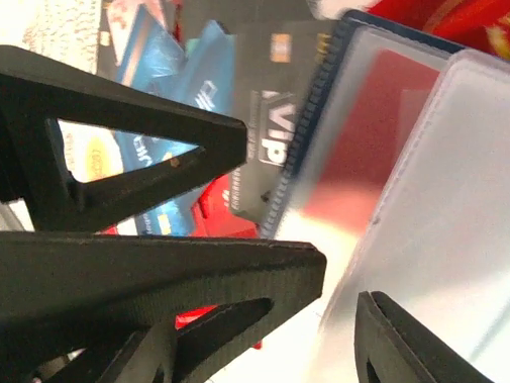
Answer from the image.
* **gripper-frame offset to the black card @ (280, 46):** 0 inches to the right, 2 inches up, 4 inches forward
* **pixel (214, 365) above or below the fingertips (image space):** below
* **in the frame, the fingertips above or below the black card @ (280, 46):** below
